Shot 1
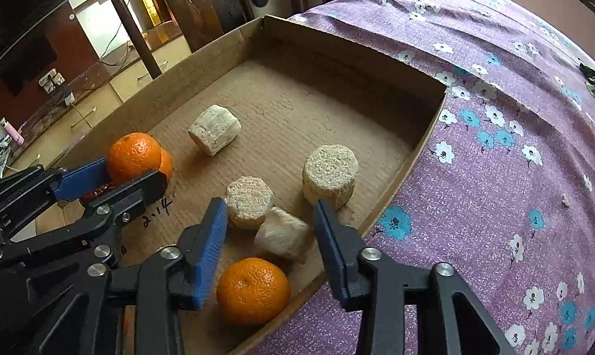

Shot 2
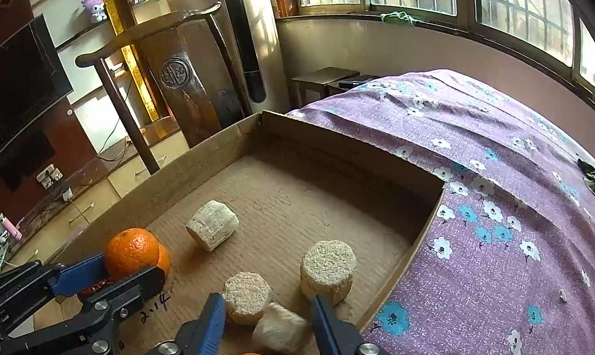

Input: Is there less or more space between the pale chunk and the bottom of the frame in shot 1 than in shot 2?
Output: more
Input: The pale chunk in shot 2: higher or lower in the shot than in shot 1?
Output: lower
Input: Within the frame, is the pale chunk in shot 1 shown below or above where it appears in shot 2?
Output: above
